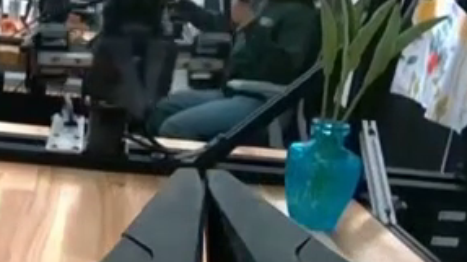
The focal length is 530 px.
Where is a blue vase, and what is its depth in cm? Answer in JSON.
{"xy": [322, 166], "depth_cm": 60.8}
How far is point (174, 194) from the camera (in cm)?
9.0
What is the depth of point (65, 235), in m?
0.55
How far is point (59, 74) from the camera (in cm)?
49.8
